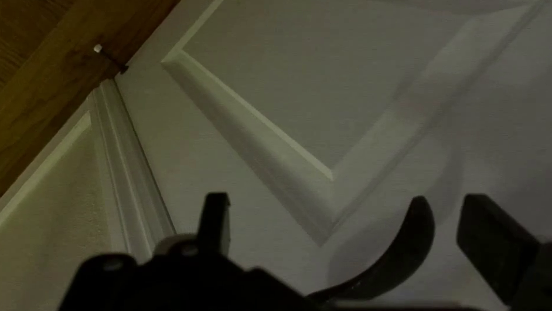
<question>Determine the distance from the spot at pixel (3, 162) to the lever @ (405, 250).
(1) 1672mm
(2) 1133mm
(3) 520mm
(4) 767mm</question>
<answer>(2)</answer>
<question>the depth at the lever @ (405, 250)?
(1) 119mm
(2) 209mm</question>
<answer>(2)</answer>
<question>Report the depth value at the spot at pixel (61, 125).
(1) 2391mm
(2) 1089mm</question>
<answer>(2)</answer>
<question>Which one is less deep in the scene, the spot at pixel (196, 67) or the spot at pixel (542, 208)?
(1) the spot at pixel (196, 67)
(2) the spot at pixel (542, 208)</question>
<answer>(2)</answer>
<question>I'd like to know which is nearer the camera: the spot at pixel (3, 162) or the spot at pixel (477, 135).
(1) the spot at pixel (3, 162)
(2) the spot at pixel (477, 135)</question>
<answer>(2)</answer>
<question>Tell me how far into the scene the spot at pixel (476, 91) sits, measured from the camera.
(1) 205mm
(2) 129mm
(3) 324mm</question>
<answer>(3)</answer>
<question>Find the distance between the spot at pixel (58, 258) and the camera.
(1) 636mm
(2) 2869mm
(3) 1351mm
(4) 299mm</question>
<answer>(1)</answer>
